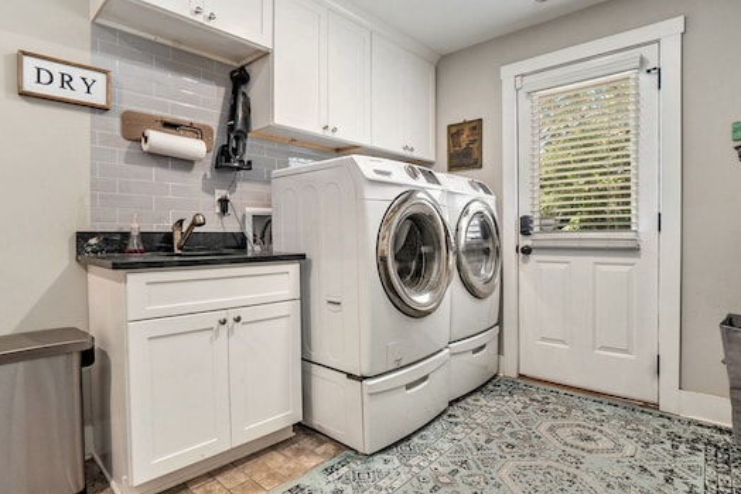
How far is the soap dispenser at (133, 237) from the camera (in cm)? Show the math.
Edges: (136, 216), (128, 253)
Actual size ≈ 19.2 cm
Size in pixels = √((136 − 128)² + (253 − 216)²) = 38 px
Focal length ≈ 420 px
Depth = focal length × actual size ÷ size in pixels = 420 × 19.2 ÷ 38 = 212.2 cm
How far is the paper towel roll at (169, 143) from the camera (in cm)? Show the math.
Edges: (140, 139), (207, 152)
Actual size ≈ 35.4 cm
Size in pixels = √((207 − 140)² + (152 − 139)²) = 68 px
Depth = focal length × actual size ÷ size in pixels = 420 × 35.4 ÷ 68 = 218.6 cm
